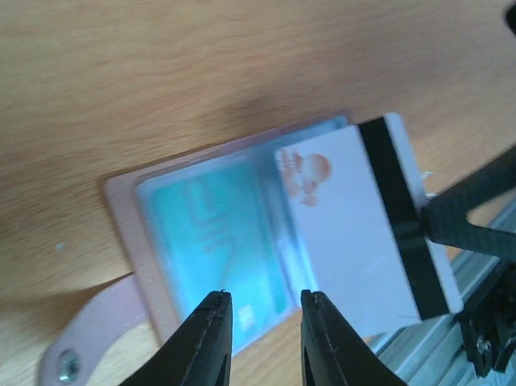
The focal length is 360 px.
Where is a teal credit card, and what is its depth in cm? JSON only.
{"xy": [217, 217], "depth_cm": 17.3}
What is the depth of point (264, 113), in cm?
20.2
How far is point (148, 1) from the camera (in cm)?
16.4
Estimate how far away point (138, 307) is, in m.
0.155
